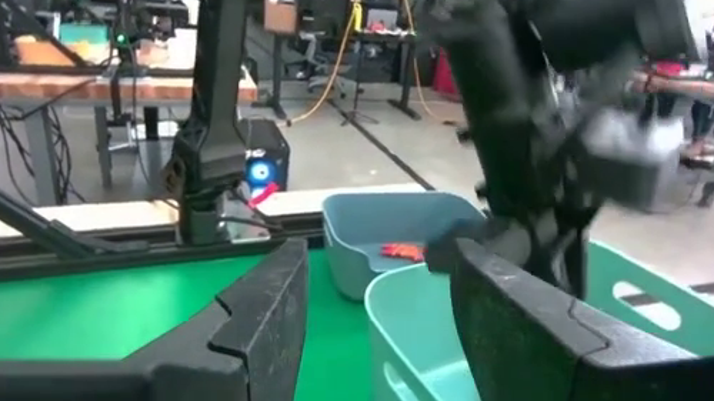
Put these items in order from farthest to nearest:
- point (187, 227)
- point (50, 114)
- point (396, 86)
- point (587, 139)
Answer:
point (396, 86)
point (50, 114)
point (187, 227)
point (587, 139)

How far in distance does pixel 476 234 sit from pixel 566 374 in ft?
0.665

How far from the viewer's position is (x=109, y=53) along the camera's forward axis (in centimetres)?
149.8

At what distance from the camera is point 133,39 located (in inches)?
58.45

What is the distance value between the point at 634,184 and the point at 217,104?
1.317 ft

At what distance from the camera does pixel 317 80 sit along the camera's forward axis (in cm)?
445.5

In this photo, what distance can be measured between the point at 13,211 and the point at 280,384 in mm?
541

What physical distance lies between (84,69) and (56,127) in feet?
0.738

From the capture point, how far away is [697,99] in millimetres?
2823

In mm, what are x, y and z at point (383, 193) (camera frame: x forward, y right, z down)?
(624, 35, -10)

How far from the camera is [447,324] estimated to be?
0.436m

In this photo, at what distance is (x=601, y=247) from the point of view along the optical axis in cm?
46.2

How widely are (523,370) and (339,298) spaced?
477 mm

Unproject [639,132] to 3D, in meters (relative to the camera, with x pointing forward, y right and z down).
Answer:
(0.251, 0.152, -0.037)

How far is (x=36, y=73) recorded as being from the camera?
1.422 metres

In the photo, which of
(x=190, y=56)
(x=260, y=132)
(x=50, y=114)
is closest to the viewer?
(x=50, y=114)

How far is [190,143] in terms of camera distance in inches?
20.22

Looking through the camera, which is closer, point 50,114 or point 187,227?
point 187,227

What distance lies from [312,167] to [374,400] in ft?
9.185

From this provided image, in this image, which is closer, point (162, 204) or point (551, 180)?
point (551, 180)

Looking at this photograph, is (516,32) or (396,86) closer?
(516,32)

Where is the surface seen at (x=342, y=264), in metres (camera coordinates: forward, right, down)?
(0.526, -0.017, 0.072)

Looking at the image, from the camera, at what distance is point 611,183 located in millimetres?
261
